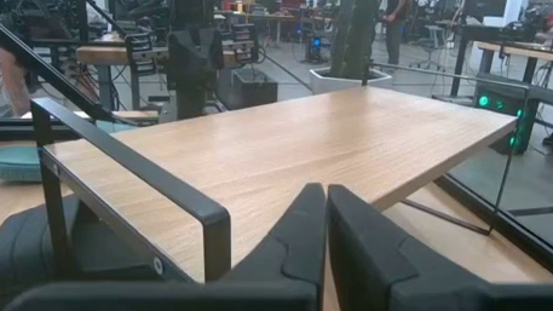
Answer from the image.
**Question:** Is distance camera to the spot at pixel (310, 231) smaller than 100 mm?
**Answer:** Yes

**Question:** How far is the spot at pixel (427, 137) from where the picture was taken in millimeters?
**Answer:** 323 mm

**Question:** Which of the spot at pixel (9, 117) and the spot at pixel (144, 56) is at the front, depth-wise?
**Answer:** The spot at pixel (144, 56)

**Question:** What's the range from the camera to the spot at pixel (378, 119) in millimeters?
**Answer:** 366 mm

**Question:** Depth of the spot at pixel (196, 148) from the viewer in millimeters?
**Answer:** 284 mm

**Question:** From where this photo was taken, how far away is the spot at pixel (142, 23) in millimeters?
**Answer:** 565 mm

